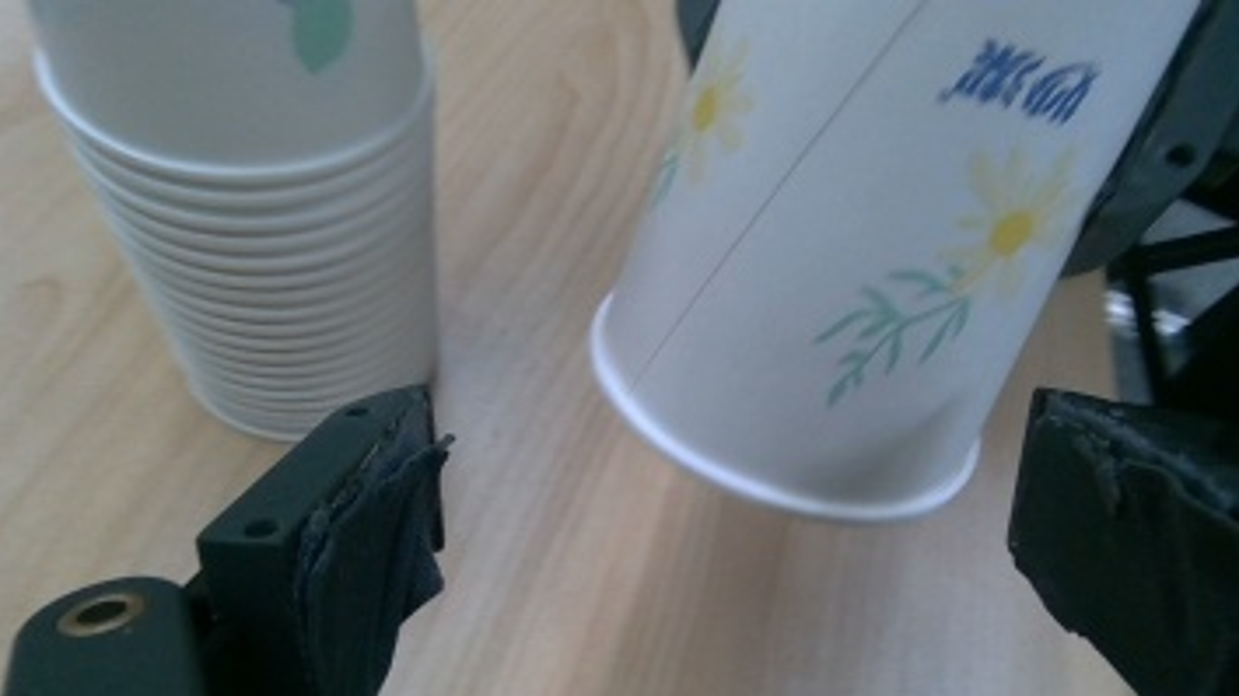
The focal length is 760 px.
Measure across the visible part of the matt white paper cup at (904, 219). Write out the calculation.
Physical size: about 5.9 cm
Endpoints: (683, 112), (1049, 289)
Apparent size = sqrt((1049 - 683)^2 + (289 - 112)^2) = 407 px
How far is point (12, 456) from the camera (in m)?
0.194
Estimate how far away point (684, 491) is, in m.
0.230
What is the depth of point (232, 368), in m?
0.187
